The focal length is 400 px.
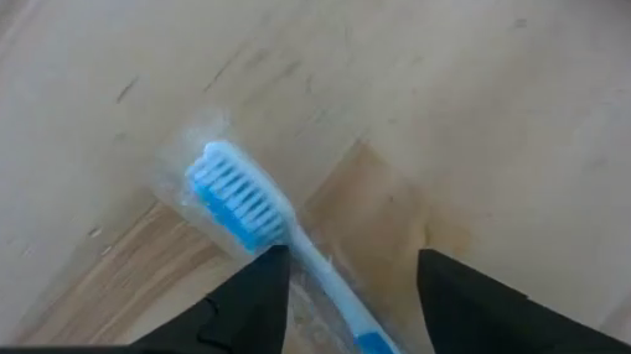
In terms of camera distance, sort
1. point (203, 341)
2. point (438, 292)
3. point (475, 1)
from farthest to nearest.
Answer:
1. point (475, 1)
2. point (438, 292)
3. point (203, 341)

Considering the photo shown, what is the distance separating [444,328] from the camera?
0.285 feet

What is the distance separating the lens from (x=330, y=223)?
11.2 cm

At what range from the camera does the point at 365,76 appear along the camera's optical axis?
0.365 ft

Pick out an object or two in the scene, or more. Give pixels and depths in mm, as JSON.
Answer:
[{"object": "wrapped blue-white toothbrush", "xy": [237, 201], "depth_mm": 107}]

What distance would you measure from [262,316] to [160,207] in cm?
5.3

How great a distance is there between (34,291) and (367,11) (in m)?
0.123

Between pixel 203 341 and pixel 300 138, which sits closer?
pixel 203 341

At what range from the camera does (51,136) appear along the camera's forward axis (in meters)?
0.112

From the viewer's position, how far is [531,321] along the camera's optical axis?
65 millimetres

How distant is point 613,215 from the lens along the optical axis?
0.110 meters

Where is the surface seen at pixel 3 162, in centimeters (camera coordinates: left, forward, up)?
(8.8, 11.3, 0.4)

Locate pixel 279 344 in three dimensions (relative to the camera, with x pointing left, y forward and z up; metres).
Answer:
(0.008, 0.091, -0.039)

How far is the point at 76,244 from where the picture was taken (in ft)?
0.370

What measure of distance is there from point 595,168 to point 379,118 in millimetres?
61

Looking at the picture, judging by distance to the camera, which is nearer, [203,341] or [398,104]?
[203,341]

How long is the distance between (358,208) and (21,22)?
0.107 m

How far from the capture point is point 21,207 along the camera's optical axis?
113 millimetres
